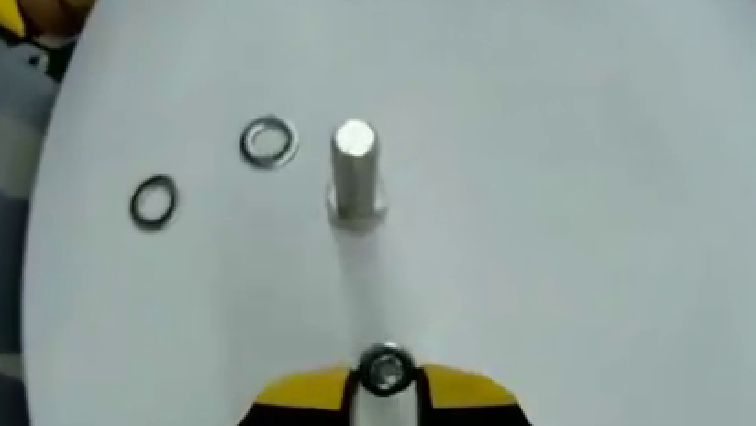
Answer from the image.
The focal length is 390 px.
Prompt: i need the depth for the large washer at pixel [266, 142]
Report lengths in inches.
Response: It's about 8.9in away.

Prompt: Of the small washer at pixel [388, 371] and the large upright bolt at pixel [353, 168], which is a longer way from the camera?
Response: The large upright bolt is further away.

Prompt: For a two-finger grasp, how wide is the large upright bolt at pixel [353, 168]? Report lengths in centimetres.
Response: Maybe 2.0cm.

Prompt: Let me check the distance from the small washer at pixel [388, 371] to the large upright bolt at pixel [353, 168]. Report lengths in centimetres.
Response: Best guess: 7.9cm.

